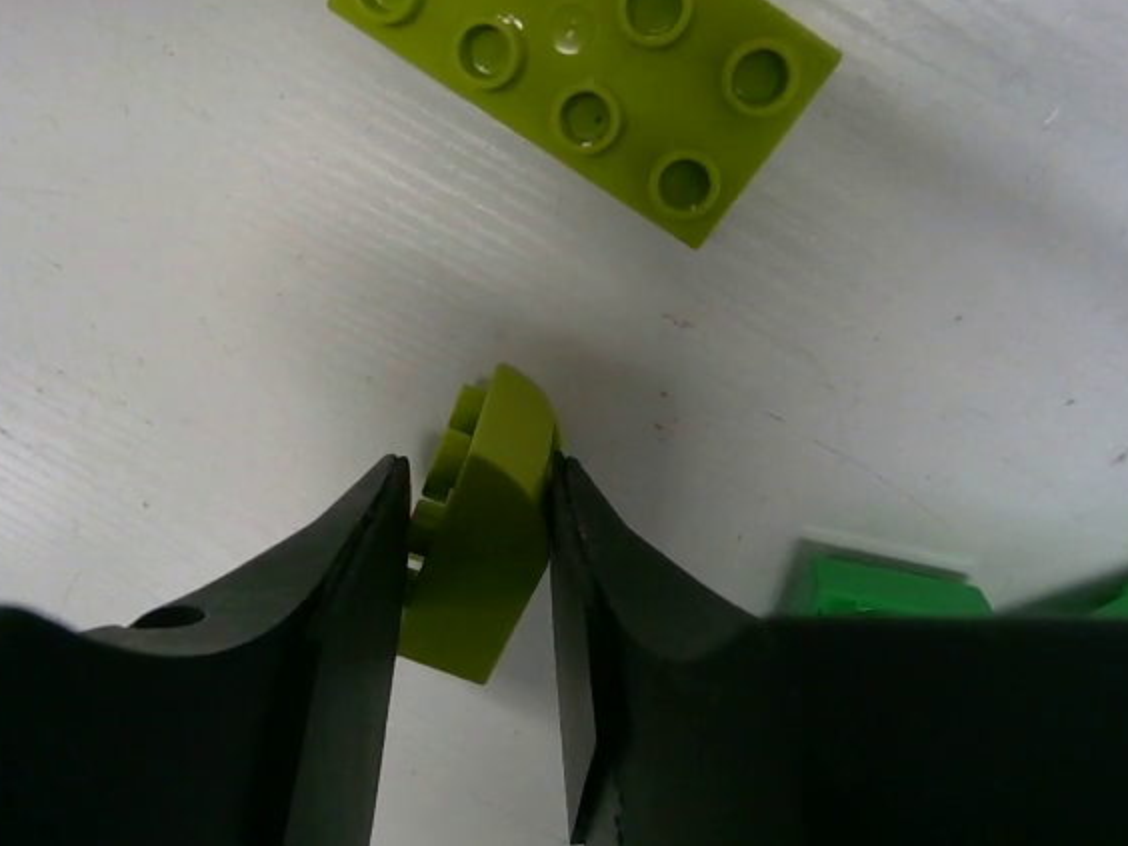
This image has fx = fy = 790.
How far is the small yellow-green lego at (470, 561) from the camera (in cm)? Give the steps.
Real span ≈ 5.3 cm
Edges: (433, 666), (535, 384)
Apparent span = √((535 − 433)² + (666 − 384)²) = 300 px
Depth = focal length × real span ÷ apparent span = 790 × 5.3 ÷ 300 = 14.0 cm
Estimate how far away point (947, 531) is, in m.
0.143
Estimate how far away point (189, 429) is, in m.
0.171
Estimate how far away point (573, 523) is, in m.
0.110
